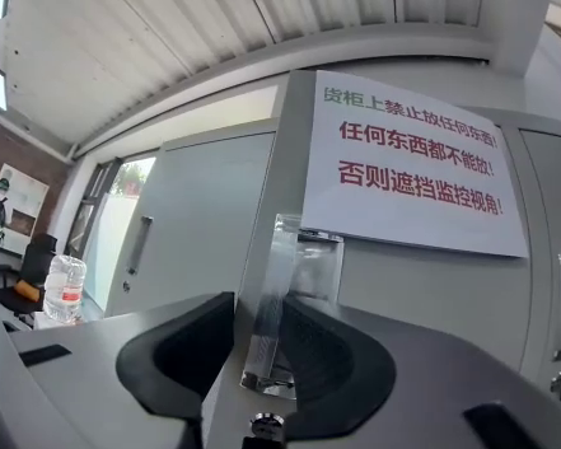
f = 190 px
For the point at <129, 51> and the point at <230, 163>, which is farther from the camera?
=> point at <129, 51>
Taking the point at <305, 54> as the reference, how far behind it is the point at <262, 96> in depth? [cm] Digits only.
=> 21.6
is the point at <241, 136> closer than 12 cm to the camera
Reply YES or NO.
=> NO
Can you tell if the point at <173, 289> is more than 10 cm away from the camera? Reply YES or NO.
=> YES
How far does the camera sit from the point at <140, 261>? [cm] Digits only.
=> 27.6
